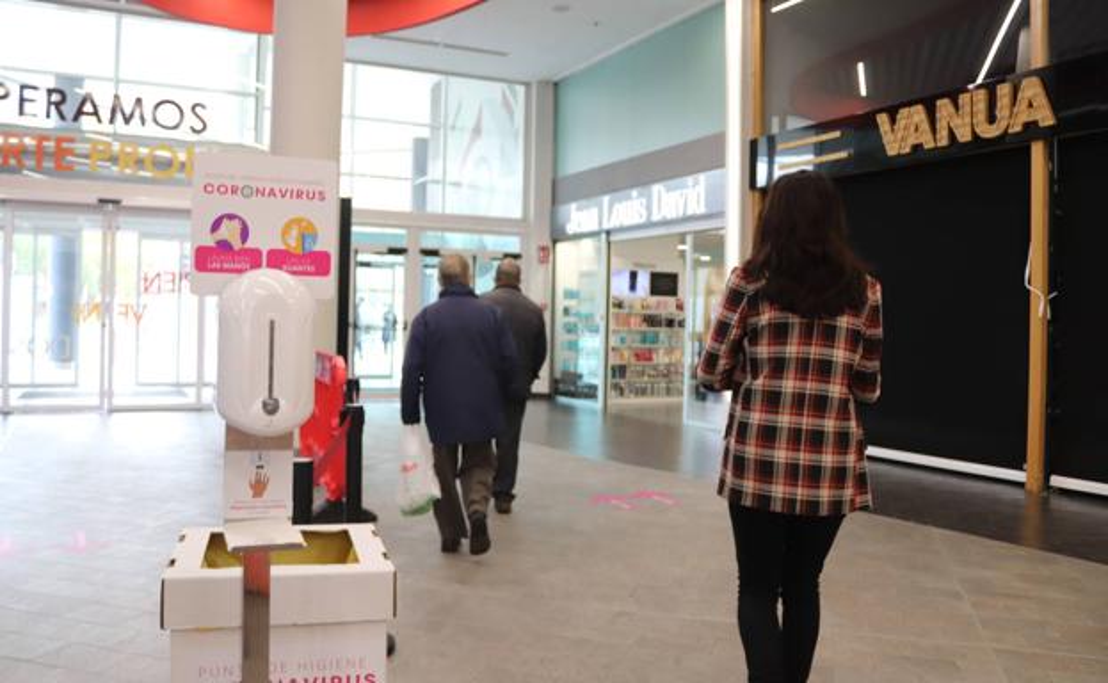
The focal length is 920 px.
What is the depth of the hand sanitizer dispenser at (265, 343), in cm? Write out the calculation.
Opposite edges: (268, 268), (264, 437)
Actual span ≈ 32.5 cm
Span in the image = √((268 − 264)² + (437 − 268)²) = 169 px
Distance from the camera = focal length × actual span / span in the image = 920 × 32.5 / 169 = 176.9 cm
